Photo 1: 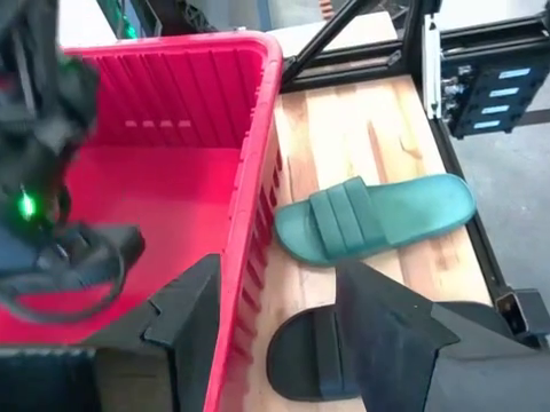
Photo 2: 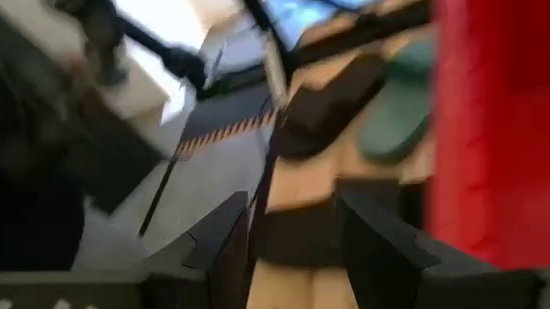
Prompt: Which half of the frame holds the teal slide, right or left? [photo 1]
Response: right

